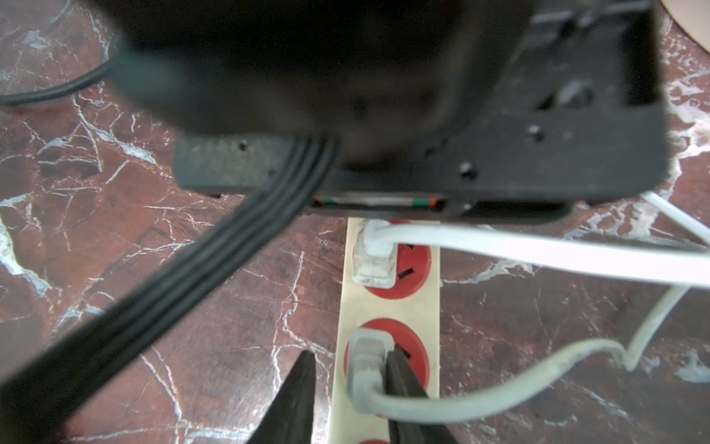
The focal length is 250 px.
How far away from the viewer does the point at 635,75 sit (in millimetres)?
44

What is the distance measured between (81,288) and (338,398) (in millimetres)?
183

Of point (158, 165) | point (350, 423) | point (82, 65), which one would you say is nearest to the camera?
point (350, 423)

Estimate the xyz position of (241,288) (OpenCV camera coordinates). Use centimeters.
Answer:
(-6.7, 4.0, 15.4)

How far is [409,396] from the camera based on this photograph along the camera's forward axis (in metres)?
0.07

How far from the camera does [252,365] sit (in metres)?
0.14

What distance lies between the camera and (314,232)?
0.517ft

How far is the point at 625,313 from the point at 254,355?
20.3 cm

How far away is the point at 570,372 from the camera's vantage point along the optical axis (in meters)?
0.13

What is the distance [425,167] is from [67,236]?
0.812 feet

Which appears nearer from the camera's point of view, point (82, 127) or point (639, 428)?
point (639, 428)

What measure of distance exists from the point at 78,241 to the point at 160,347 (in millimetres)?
96

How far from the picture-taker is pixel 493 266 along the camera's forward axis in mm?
143

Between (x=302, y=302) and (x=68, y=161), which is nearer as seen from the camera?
(x=302, y=302)

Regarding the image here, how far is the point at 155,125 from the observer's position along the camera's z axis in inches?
7.48

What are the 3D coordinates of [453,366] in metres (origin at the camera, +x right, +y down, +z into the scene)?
(0.056, 0.073, 0.133)

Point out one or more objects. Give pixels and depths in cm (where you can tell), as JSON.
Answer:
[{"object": "white plug", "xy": [374, 254]}, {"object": "grey moulded plug", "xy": [367, 357], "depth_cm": 9.5}, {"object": "long cream plastic power strip", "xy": [391, 308], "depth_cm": 11.6}]

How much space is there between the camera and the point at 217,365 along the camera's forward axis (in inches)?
5.67
